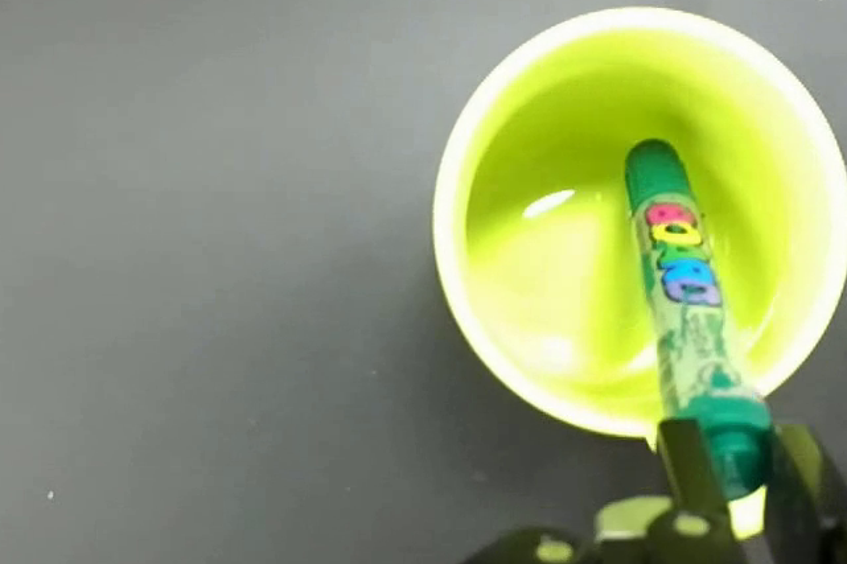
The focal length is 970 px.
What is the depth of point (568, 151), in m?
0.273
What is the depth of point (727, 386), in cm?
17.9
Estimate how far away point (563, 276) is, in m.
0.287
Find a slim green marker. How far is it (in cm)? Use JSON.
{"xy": [711, 395], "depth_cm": 17.8}
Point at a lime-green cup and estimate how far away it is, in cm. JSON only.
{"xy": [634, 75], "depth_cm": 22.2}
